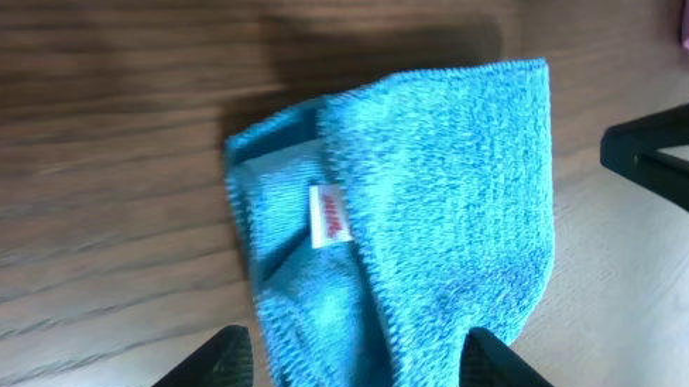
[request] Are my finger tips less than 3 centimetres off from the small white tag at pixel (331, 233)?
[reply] No
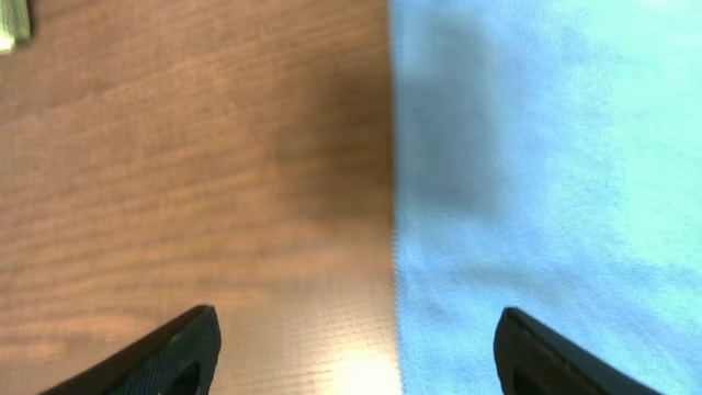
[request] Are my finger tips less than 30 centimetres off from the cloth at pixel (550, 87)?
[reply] Yes
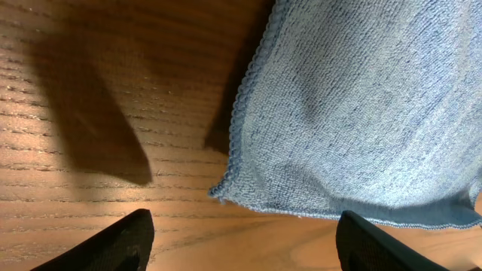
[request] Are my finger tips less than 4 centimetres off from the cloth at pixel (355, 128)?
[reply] No
